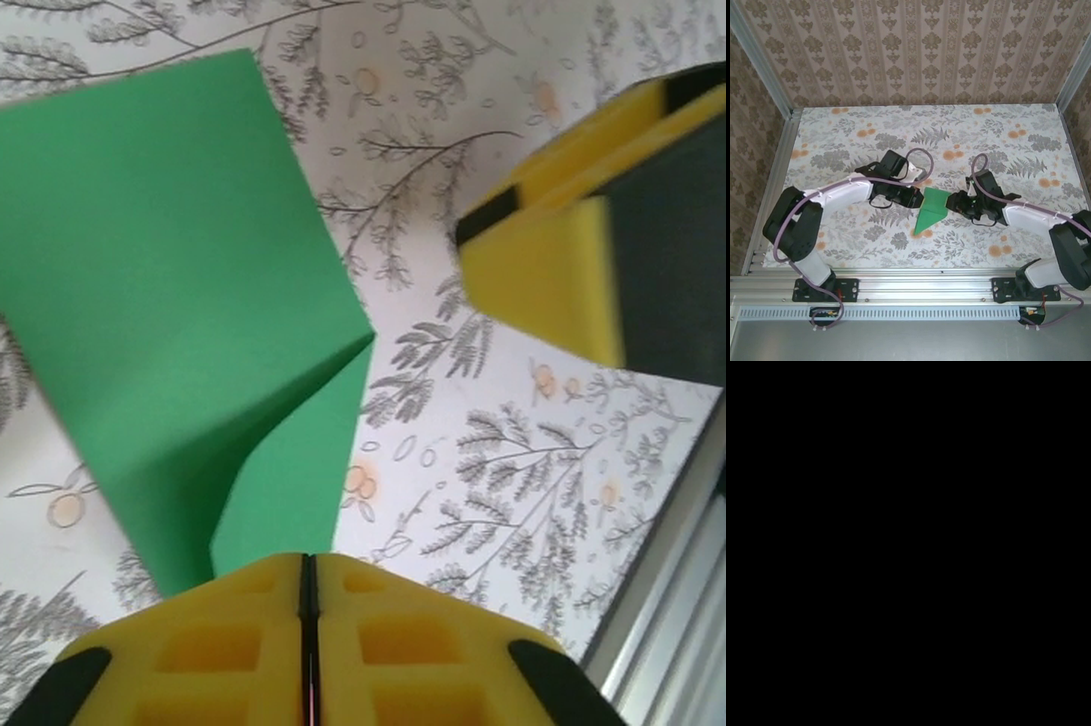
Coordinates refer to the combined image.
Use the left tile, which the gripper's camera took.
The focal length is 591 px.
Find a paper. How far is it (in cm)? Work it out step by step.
Pixel: (158, 302)
Endpoints: (33, 371), (317, 208)
Apparent size = sqrt((317 - 33)^2 + (371 - 208)^2) = 327 px
Physical size ≈ 9.5 cm
Depth = focal length * physical size / apparent size = 591 * 9.5 / 327 = 17.2 cm
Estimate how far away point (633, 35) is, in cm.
27.8
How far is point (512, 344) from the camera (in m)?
0.23
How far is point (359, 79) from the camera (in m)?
0.19
